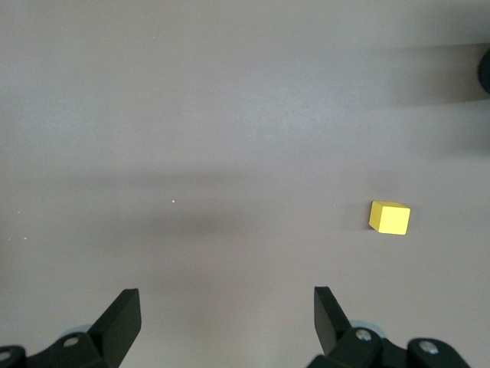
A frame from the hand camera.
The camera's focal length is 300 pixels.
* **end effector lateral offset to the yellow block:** Right: 27.0 cm
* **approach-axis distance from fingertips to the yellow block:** 35.6 cm
